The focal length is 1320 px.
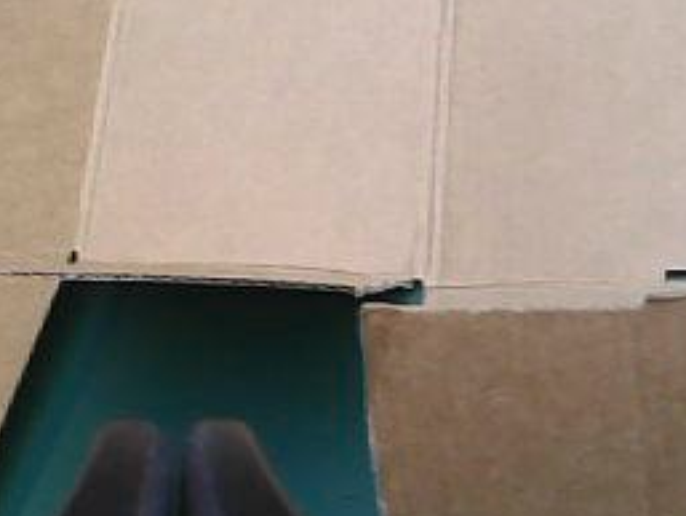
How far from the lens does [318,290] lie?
0.361 meters

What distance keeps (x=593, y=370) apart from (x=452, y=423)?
0.105 ft

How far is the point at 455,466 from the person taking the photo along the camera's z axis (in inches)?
11.53

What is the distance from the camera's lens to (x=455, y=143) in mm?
369

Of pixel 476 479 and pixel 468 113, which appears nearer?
pixel 476 479

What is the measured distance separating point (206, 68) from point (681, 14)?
13.4cm

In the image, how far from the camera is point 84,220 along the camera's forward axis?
38.6 centimetres

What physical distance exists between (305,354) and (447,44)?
0.321 feet

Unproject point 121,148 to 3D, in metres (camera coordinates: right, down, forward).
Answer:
(-0.066, -0.033, 0.393)

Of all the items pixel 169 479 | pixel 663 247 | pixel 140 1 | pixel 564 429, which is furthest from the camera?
pixel 140 1

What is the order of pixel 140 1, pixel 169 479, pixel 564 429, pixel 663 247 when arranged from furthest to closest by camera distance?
pixel 140 1 → pixel 663 247 → pixel 564 429 → pixel 169 479

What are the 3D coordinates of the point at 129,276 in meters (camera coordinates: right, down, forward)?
(-0.056, 0.005, 0.347)

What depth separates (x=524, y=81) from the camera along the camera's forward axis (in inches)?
14.56

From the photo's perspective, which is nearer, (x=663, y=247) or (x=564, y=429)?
(x=564, y=429)

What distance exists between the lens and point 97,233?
0.384m

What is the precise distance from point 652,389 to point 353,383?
0.313 feet

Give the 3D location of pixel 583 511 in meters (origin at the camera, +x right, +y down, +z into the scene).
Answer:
(0.049, 0.052, 0.290)

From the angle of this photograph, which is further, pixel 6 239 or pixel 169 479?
pixel 6 239

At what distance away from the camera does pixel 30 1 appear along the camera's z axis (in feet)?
1.381

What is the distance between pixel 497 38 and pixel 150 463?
28.6cm

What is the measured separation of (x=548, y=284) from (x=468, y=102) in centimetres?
5.8

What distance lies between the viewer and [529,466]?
0.289 meters

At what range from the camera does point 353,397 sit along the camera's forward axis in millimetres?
350
